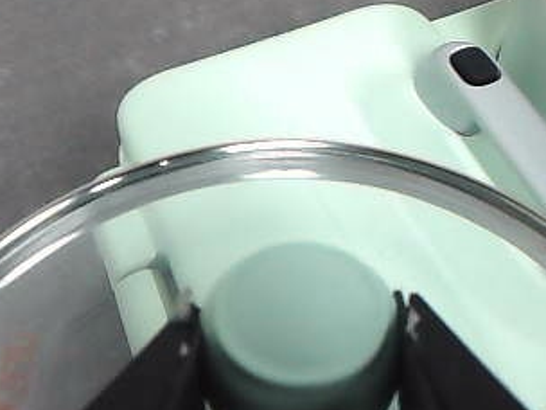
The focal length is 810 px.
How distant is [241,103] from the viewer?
0.376m

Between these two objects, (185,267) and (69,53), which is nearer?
(185,267)

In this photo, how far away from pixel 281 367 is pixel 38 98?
42.6cm

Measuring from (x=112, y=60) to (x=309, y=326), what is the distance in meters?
0.429

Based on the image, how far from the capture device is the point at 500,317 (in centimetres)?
19.2

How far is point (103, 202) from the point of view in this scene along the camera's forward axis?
17.9cm

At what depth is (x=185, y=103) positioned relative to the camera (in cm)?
37.7

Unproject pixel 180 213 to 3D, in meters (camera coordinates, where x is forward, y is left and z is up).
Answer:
(0.190, 0.021, -0.002)

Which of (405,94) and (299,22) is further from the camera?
(299,22)

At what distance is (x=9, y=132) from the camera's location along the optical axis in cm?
48.1

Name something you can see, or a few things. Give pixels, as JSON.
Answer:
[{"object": "glass lid", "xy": [38, 329]}]

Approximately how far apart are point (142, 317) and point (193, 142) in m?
0.184

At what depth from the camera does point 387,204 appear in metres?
0.198

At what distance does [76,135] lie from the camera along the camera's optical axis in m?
0.479

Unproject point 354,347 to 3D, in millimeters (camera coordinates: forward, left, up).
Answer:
(105, -10, -18)

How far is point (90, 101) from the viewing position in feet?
1.613

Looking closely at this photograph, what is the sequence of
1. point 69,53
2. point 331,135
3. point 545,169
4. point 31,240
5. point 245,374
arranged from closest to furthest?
point 245,374 < point 31,240 < point 545,169 < point 331,135 < point 69,53

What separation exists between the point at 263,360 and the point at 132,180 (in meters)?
0.086
